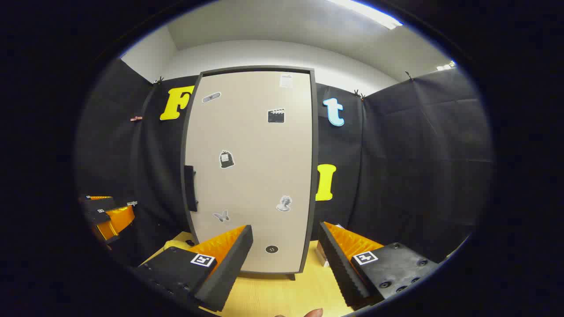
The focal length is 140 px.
Prompt: How much further from the lens than the shut cabinet door seen at (x=251, y=171) is the spot at (x=329, y=110) (cm)? Leave out the unit.
Response: 64.3

Prompt: Can you tell me whether the spot at (x=271, y=68) or the spot at (x=335, y=193) is closer to the camera?
Response: spot at (x=271, y=68)

Prompt: What's the range from the camera to the dark vertical handle seen at (x=190, y=188) (cm)? Leave out the unit.
Response: 30.6

Prompt: Find out if the spot at (x=281, y=252) is farther than 30 centimeters from the camera
Return a boolean.
Response: True

